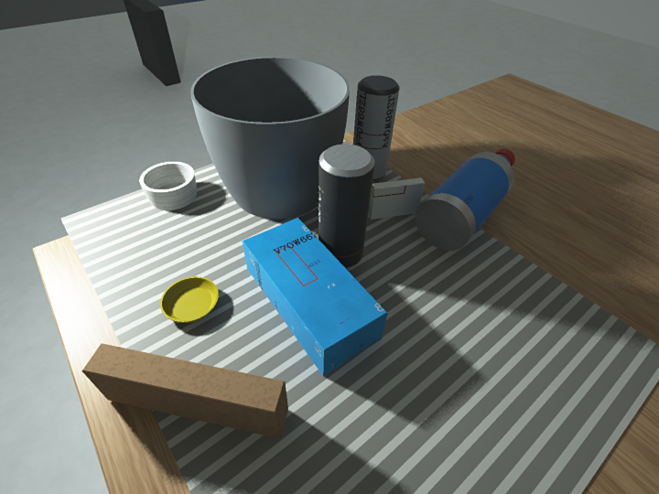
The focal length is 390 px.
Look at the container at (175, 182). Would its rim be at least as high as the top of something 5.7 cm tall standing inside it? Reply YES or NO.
NO.
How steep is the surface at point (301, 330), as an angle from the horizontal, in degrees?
90
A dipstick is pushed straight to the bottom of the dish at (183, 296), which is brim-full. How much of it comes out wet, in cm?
0.9
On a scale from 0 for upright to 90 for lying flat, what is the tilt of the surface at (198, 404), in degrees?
0
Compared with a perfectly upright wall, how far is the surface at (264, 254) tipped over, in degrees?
90
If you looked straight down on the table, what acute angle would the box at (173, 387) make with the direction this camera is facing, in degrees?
80
